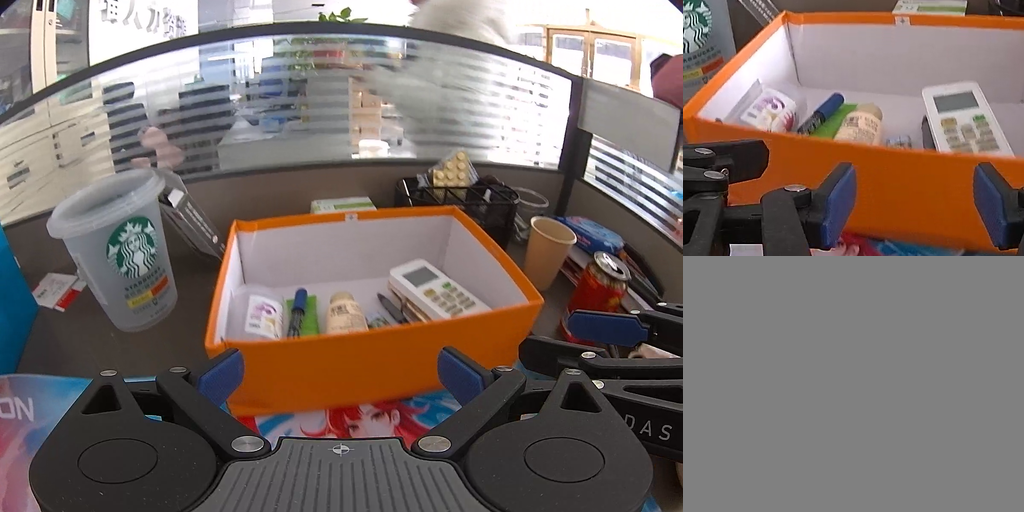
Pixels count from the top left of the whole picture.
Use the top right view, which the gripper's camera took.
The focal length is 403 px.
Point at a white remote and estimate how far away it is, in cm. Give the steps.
Pixel: (964, 119)
Edge pixels: (929, 130), (994, 115)
Size in pixels = √((994 − 929)² + (130 − 115)²) = 67 px
Real size ≈ 5.6 cm
Distance = focal length × real size ÷ size in pixels = 403 × 5.6 ÷ 67 = 33.7 cm
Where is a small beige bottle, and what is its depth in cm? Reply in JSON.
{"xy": [863, 124], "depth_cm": 36.8}
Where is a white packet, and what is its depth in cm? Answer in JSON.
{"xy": [768, 110], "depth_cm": 36.4}
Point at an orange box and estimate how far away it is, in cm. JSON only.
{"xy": [911, 197], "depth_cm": 25.8}
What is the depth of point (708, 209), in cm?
7.9
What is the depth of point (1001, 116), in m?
0.42
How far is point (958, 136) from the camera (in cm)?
31.5
